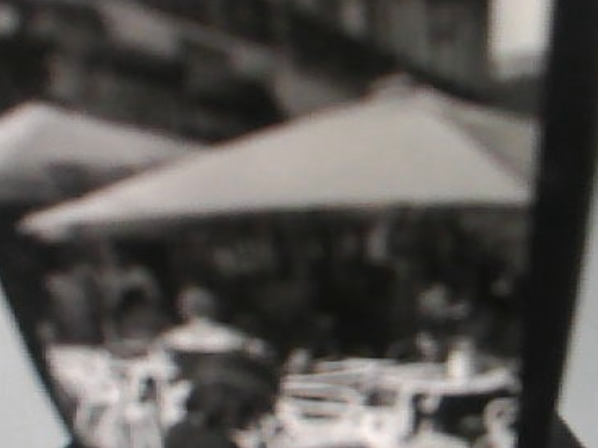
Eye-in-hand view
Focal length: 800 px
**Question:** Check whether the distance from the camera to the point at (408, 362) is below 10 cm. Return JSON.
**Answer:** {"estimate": true}

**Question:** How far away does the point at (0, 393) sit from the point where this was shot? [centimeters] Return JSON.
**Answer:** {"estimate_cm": 139.9}

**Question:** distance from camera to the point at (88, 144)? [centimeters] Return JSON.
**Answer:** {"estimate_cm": 5.3}

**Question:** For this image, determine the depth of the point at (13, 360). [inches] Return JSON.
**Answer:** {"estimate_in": 56.5}

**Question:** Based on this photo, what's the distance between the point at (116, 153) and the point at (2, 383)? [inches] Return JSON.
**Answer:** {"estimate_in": 57.9}

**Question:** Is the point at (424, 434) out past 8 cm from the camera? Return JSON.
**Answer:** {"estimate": false}

